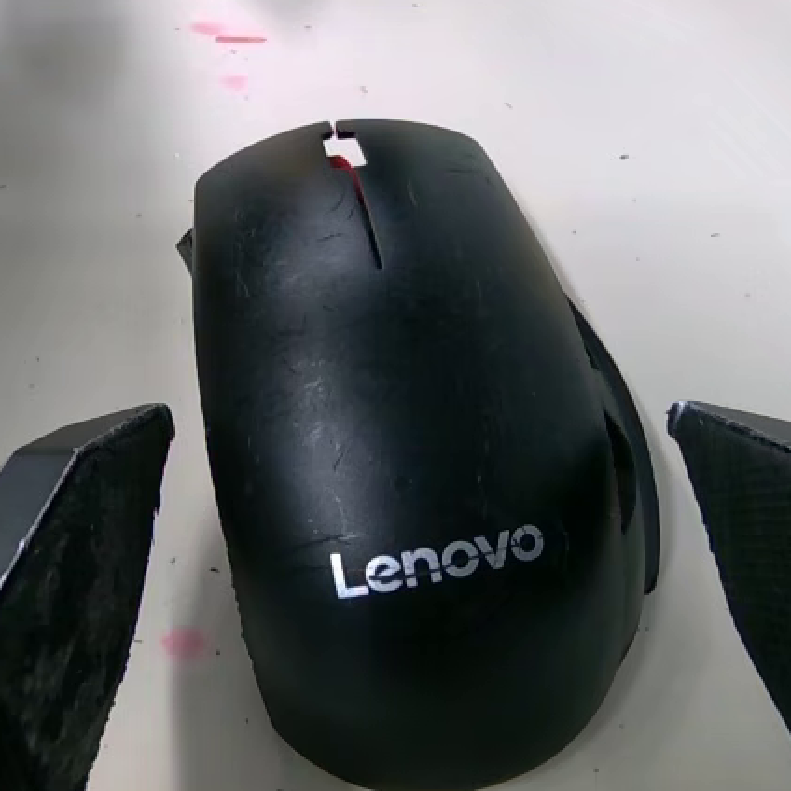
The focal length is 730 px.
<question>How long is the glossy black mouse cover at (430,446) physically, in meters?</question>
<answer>Roughly 0.113 meters at its longest.</answer>
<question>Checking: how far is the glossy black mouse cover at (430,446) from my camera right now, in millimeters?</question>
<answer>Close to 95 millimeters.</answer>
